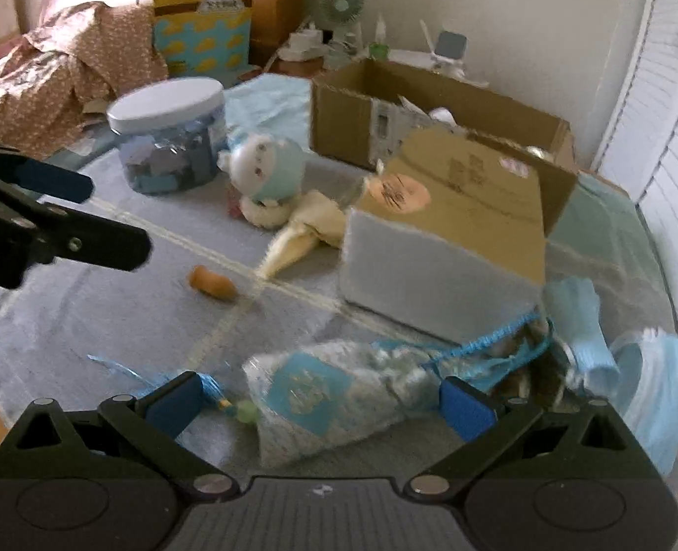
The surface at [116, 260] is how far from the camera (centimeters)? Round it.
12 centimeters
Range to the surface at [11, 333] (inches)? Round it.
6 inches
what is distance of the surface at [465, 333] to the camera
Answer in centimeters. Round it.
18 centimeters
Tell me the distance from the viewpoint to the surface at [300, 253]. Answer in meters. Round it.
0.22 meters
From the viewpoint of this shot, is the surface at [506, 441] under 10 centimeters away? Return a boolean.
true
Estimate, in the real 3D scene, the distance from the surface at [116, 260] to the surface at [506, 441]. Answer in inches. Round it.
6 inches
